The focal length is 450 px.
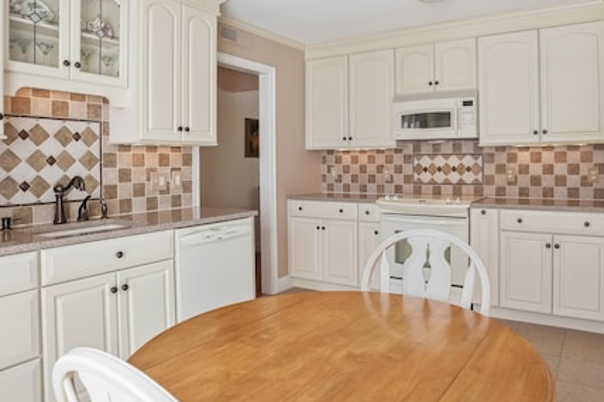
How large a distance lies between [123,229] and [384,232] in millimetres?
2078

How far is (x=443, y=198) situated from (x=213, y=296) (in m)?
2.09

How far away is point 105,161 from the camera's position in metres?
3.08

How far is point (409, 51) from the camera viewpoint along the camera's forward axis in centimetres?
393

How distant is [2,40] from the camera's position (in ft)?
7.41

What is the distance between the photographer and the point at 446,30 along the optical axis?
3691 mm

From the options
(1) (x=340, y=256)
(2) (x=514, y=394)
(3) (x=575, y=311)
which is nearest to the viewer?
(2) (x=514, y=394)

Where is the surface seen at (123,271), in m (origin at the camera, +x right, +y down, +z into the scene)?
(-0.92, 0.36, 2.52)

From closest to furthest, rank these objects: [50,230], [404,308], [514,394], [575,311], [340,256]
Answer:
[514,394] < [404,308] < [50,230] < [575,311] < [340,256]

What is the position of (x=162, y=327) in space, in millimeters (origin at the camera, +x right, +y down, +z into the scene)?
(-775, 713, 2753)

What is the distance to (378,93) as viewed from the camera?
4.13 meters

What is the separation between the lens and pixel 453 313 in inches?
57.5

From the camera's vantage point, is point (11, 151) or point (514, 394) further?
point (11, 151)

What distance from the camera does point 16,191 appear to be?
2.65m

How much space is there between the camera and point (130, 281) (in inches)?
101

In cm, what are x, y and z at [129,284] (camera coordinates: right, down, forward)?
(-90, 43, 255)

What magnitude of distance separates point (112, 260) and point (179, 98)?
3.84ft

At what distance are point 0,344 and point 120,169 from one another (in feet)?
4.41

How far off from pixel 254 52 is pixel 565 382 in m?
3.40

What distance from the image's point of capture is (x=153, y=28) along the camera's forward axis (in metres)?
2.87

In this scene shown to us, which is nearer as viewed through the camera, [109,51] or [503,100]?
[109,51]

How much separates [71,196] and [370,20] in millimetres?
2586

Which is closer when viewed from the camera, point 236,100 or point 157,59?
point 157,59
